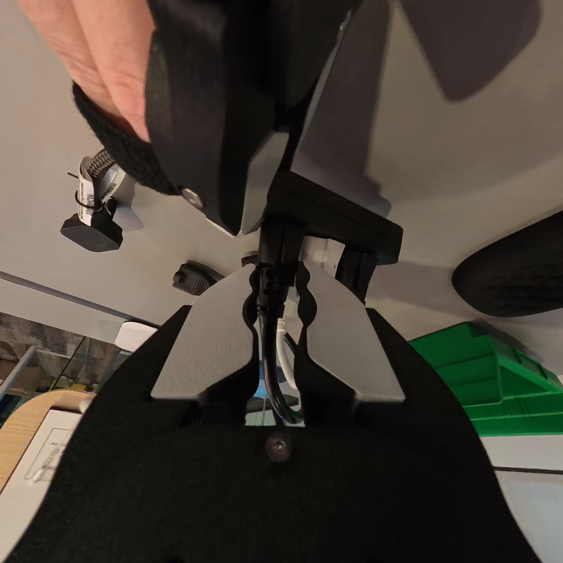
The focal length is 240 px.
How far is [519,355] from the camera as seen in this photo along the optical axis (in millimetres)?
305

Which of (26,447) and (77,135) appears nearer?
(77,135)

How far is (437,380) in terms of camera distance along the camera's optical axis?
0.222ft

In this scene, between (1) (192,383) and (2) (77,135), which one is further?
(2) (77,135)

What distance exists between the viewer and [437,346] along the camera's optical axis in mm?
331

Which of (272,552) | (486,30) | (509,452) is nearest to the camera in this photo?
(272,552)

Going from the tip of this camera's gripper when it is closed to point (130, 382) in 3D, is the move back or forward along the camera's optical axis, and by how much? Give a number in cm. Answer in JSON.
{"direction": "back", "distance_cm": 7.9}

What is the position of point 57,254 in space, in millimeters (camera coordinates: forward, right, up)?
(283, -268, 32)

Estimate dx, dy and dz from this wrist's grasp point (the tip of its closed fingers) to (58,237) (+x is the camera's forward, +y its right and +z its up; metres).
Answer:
(0.115, -0.244, 0.039)

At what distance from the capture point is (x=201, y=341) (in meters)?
0.078

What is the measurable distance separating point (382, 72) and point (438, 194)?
9.7 cm

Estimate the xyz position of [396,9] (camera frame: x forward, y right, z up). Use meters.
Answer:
(0.114, 0.056, 0.131)

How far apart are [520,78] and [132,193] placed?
0.274m

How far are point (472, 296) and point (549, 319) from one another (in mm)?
144

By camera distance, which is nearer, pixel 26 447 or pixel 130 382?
pixel 130 382

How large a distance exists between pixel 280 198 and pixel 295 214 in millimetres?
11

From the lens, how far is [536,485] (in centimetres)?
180.7

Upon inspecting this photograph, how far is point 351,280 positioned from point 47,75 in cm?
22.8

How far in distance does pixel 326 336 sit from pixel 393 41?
0.155 metres

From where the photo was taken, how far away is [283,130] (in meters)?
0.069

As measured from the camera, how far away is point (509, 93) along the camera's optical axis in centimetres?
13.4

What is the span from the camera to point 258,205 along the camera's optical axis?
0.094 metres

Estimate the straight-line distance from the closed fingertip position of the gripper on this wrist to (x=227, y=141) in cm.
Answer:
10.4

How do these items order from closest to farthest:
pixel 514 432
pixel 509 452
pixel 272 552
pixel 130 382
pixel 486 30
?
pixel 272 552, pixel 130 382, pixel 486 30, pixel 514 432, pixel 509 452

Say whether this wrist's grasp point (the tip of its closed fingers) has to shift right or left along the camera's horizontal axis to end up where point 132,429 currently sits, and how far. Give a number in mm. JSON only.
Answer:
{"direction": "left", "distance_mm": 34}

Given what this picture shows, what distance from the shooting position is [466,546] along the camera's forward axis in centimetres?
3.8

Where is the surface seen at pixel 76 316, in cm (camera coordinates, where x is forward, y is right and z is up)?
(41.5, -36.0, -6.2)
